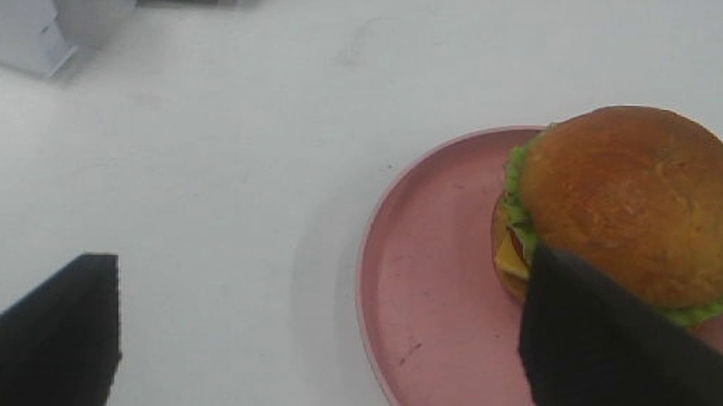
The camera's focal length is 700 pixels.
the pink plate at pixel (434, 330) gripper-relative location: Right: 63 millimetres; down: 164 millimetres; forward: 204 millimetres
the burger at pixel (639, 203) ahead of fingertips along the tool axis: 170 millimetres
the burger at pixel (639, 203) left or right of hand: Right
